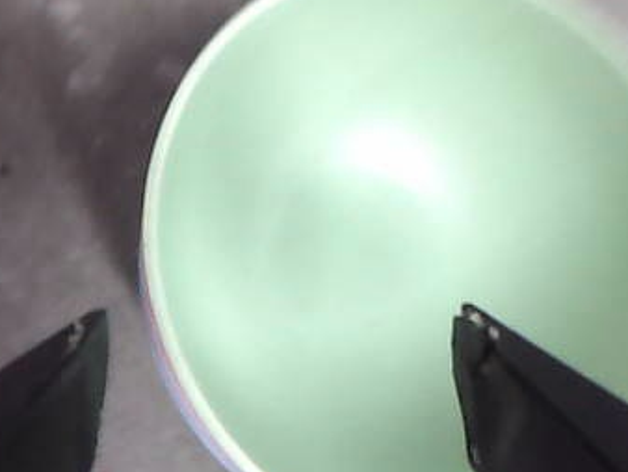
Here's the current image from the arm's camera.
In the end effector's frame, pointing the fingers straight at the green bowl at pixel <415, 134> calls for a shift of 4.9 cm to the right and 2.6 cm down.
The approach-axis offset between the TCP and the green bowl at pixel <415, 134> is 17.9 cm.
